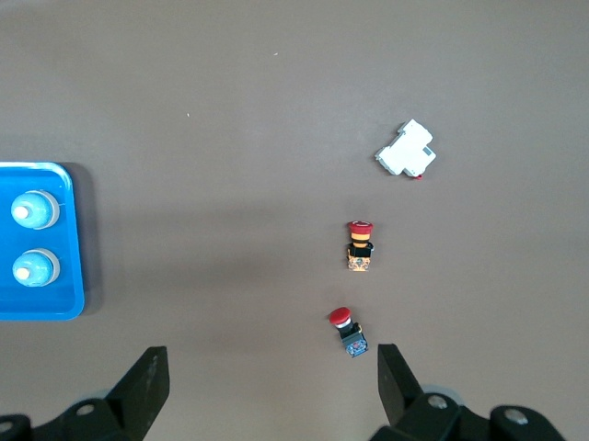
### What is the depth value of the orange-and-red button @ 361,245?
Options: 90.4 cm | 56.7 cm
56.7 cm

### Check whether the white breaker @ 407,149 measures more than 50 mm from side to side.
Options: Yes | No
Yes

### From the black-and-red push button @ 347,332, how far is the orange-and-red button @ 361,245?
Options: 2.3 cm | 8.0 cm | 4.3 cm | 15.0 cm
15.0 cm

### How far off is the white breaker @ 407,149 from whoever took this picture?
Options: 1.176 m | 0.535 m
0.535 m

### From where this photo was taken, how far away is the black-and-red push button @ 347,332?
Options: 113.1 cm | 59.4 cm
59.4 cm

